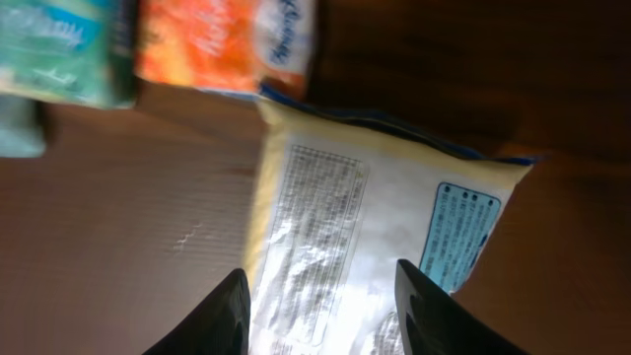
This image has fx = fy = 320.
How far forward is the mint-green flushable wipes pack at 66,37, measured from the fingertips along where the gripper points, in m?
0.073 meters
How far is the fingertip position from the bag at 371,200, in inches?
2.1 inches
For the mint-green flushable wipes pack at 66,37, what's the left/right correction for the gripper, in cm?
left 10.4 centimeters
